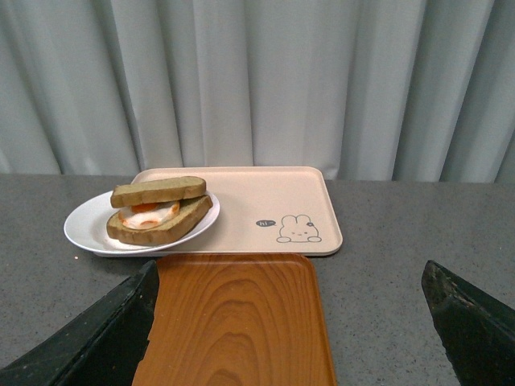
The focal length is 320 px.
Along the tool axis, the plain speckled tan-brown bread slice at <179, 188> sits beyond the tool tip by 33.3 centimeters.
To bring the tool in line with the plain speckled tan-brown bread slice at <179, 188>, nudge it left.
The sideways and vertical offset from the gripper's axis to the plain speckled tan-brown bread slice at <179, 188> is 12.3 centimeters left and 15.4 centimeters down.
